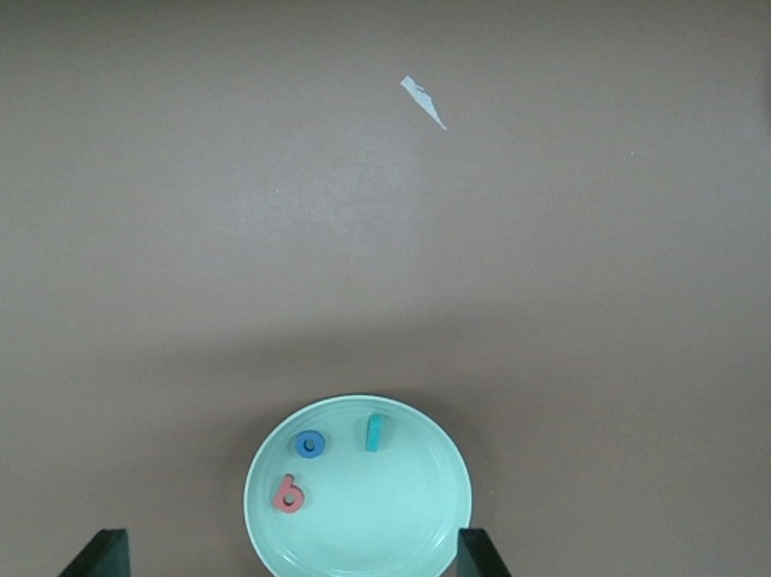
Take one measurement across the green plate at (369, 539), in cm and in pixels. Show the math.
True size ≈ 19.6 cm
Edge pixels: (244, 501), (470, 501)
Size in pixels = 470 - 244 = 226 px
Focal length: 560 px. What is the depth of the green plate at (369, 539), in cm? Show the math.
Depth = focal length * true size / size in pixels = 560 * 19.6 / 226 = 48.6 cm
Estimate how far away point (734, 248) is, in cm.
47.7
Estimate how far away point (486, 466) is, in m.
0.503
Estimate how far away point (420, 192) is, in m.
0.468
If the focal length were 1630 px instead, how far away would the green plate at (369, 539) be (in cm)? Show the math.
Depth = focal length * true size / size in pixels = 1630 * 19.6 / 226 = 141.4 cm
